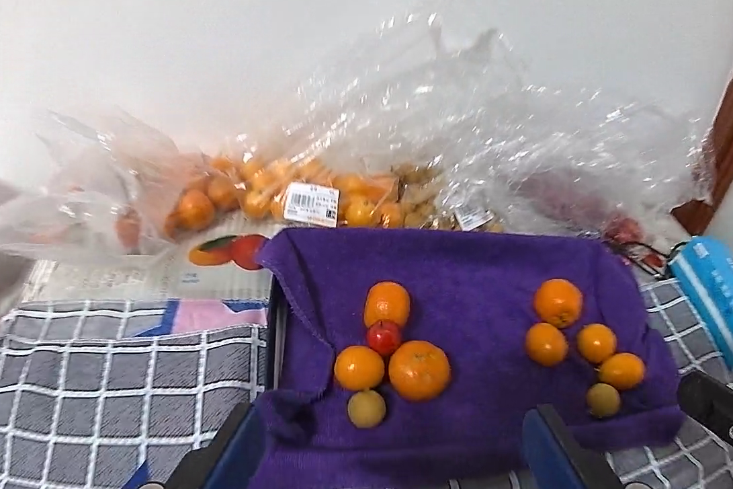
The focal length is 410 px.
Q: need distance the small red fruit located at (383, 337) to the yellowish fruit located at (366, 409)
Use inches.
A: 2.0 in
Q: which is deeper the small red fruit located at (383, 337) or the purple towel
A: The purple towel
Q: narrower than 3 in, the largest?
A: Yes
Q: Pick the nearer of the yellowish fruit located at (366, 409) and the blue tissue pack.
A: The yellowish fruit
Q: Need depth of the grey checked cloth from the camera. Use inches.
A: 10.3 in
